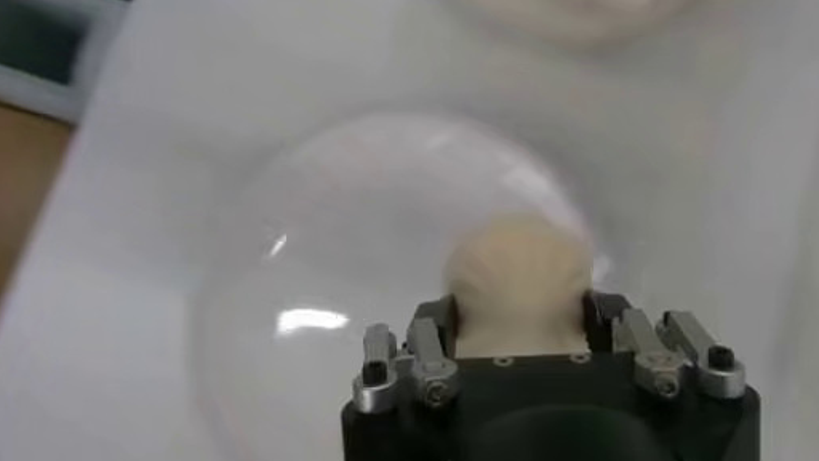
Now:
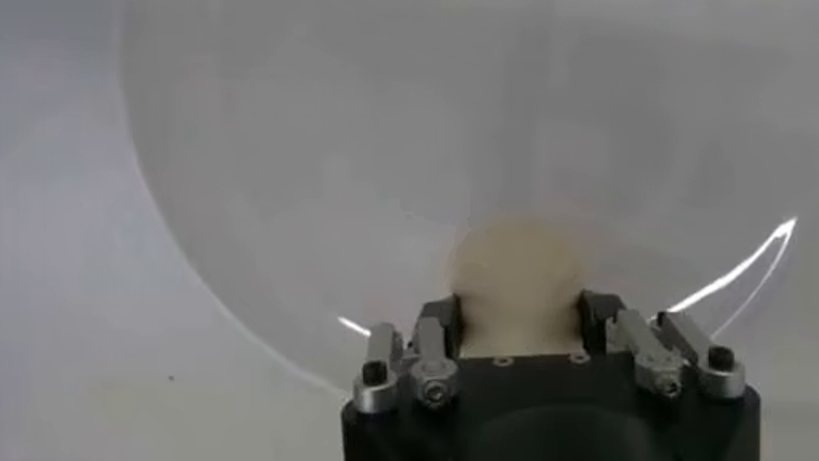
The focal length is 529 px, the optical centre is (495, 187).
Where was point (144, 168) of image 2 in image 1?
[177, 358]
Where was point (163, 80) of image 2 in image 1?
[201, 307]
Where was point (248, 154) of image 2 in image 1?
[241, 357]
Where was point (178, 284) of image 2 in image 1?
[180, 432]
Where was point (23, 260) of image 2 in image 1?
[88, 406]
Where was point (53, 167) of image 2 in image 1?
[122, 350]
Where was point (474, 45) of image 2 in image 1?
[390, 307]
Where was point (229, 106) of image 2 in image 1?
[236, 327]
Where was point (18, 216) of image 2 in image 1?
[93, 378]
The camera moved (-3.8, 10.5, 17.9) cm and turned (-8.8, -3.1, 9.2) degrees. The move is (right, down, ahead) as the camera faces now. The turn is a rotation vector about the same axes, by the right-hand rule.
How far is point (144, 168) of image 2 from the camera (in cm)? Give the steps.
In image 1: (177, 358)
Lens distortion: small
Without the rotation = (177, 358) rotated by (8.8, 3.1, -9.2) degrees = (250, 311)
Shift in y = 311 - 168 = 143 px
Pixels from centre = 311 - 187 = 124 px
Depth = (focal length * move down - pixels from centre * move ahead) / shift = (529 * 10.5 - 124 * 17.9) / 143 = (5554.5 - 2219.6) / 143 = 3334.9 / 143 = 23.3 cm
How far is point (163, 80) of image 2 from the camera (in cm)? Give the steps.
In image 1: (201, 307)
Lens distortion: small
Without the rotation = (201, 307) rotated by (8.8, 3.1, -9.2) degrees = (260, 262)
Shift in y = 262 - 80 = 182 px
Pixels from centre = 262 - 187 = 75 px
Depth = (focal length * move down - pixels from centre * move ahead) / shift = (529 * 10.5 - 75 * 17.9) / 182 = (5554.5 - 1342.5) / 182 = 4212 / 182 = 23.1 cm
